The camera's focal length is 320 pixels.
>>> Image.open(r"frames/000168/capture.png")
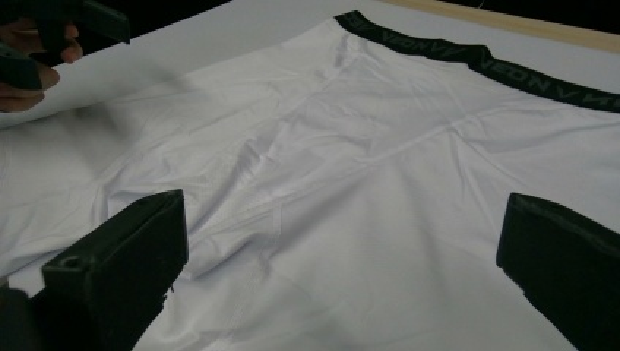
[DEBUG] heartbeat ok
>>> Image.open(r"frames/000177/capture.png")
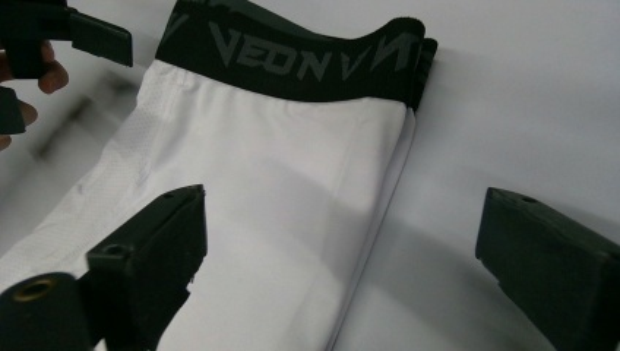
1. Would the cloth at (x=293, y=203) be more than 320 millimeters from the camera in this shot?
No
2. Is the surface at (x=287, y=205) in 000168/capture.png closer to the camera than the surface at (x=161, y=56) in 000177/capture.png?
No
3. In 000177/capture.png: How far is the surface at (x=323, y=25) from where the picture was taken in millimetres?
Approx. 194 millimeters
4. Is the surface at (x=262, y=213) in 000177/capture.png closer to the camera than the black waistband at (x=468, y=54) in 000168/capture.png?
Yes
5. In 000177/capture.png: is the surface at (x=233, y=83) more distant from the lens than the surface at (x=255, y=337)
Yes
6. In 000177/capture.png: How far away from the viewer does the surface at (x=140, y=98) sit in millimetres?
Approx. 192 millimeters
